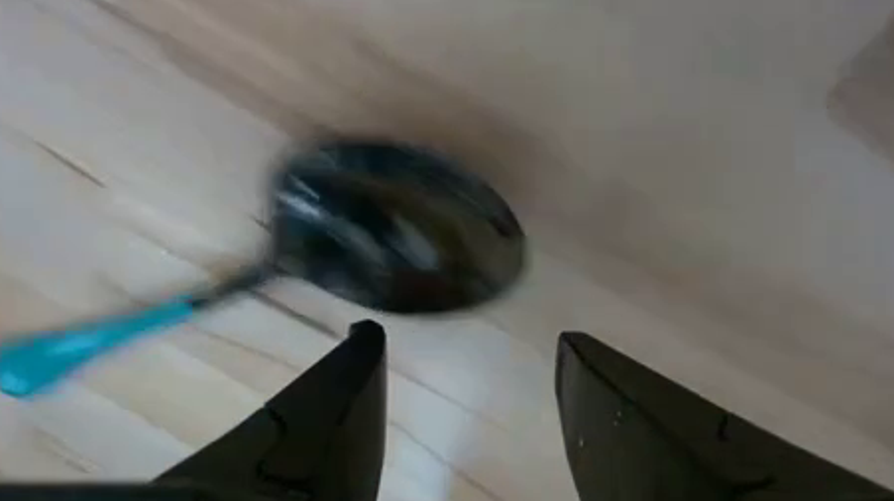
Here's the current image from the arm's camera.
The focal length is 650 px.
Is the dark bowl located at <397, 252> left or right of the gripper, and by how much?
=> 1.4 cm left.
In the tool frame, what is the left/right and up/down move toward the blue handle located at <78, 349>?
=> 11.0 cm left, 3.9 cm down.
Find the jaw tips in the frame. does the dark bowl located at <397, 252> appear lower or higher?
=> Higher.
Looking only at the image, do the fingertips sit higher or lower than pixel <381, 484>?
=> Higher.
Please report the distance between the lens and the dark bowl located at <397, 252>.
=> 11.0 cm.
